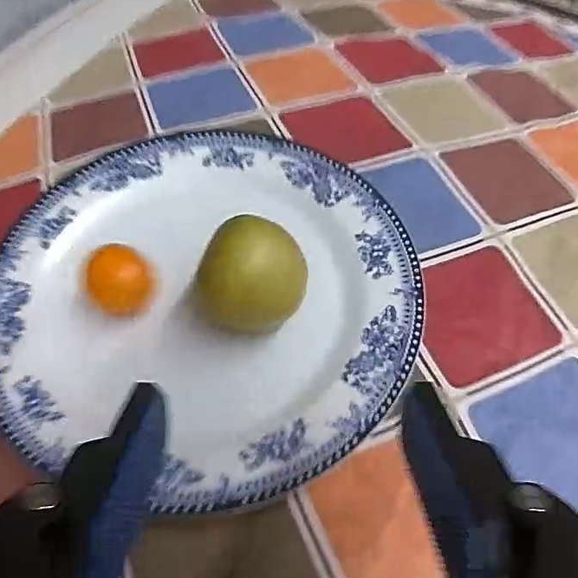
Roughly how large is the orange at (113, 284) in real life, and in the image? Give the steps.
Real size ≈ 3.0 cm
Opposite edges: (95, 303), (141, 256)
Size in pixels = √((141 - 95)² + (303 - 256)²) = 66 px
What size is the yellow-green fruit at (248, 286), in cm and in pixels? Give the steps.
Real size ≈ 4.5 cm
Opposite edges: (234, 331), (271, 221)
Size in pixels = √((271 - 234)² + (331 - 221)²) = 116 px
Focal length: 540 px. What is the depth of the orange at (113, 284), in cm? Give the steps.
Depth = focal length · real size / size in pixels = 540 · 3.0 / 66 = 24.5 cm
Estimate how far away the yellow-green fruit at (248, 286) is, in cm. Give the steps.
Depth = focal length · real size / size in pixels = 540 · 4.5 / 116 = 20.9 cm
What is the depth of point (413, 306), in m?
0.23
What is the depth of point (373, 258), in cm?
25.3
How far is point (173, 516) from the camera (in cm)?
18.6
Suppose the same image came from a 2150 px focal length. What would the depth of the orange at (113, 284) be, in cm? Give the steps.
Depth = focal length · real size / size in pixels = 2150 · 3.0 / 66 = 97.7 cm
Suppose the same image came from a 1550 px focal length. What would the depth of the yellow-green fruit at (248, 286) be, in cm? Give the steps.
Depth = focal length · real size / size in pixels = 1550 · 4.5 / 116 = 60.1 cm
